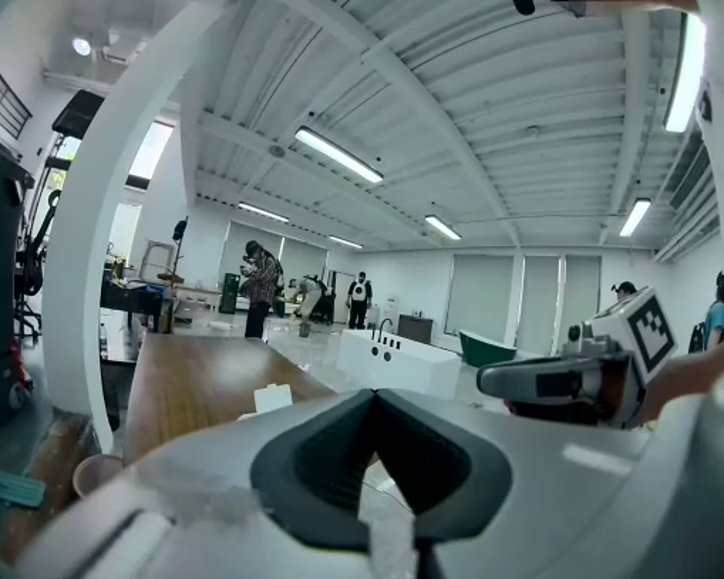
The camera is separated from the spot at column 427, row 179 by nine feet.
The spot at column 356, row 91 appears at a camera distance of five feet.
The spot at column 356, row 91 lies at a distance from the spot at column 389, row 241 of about fourteen feet.
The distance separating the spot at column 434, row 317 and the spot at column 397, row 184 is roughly ten feet.
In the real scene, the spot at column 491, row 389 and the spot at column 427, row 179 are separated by eleven feet, point to point.
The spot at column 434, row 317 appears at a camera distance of fifteen feet.
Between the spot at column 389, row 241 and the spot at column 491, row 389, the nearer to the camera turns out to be the spot at column 491, row 389.
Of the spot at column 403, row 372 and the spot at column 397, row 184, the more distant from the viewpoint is the spot at column 397, row 184.
